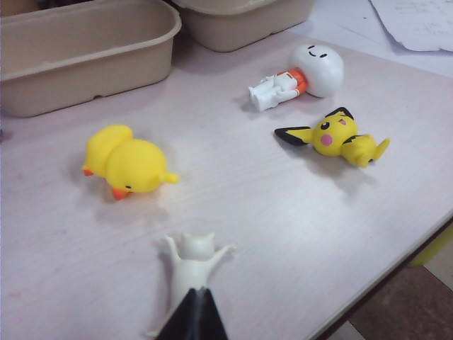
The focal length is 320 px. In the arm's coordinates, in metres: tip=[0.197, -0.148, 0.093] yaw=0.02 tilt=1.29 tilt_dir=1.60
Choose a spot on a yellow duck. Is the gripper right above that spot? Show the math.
Yellow duck: pixel (128, 161)
Going straight down, the gripper lands: below the picture
Offset right in the picture: about -0.056 m
Offset up in the picture: about 0.099 m
Picture right, in the arm's axes = (cos(yaw), sin(yaw)) = (cos(0.02), sin(0.02)) = (1.000, 0.020)
Picture up, in the arm's axes = (-sin(yaw), cos(yaw)) = (-0.020, 1.000)
Move = offset right * picture right + offset up * picture up = -0.056 * (1.000, 0.020) + 0.099 * (-0.020, 1.000) = (-0.058, 0.098) m
Target = tip + move = (0.197, -0.148) + (-0.058, 0.098) = (0.139, -0.050) m
Length of the move = sqrt((-0.058)^2 + 0.098^2) = 0.114 m
Lined up (within 0.02 m)? 0.114 >= 0.02, so no
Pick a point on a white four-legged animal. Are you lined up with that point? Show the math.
White four-legged animal: pixel (192, 258)
Going straight down, the gripper lands: below the picture
Offset right in the picture: about -0.014 m
Offset up in the picture: about 0.047 m
Picture right, in the arm's axes = (cos(yaw), sin(yaw)) = (cos(0.02), sin(0.02)) = (1.000, 0.020)
Picture up, in the arm's axes = (-sin(yaw), cos(yaw)) = (-0.020, 1.000)
Move = offset right * picture right + offset up * picture up = -0.014 * (1.000, 0.020) + 0.047 * (-0.020, 1.000) = (-0.015, 0.047) m
Target = tip + move = (0.197, -0.148) + (-0.015, 0.047) = (0.182, -0.101) m
Length of the move = sqrt((-0.015)^2 + 0.047^2) = 0.049 m
Lined up (within 0.02 m)? 0.049 >= 0.02, so no
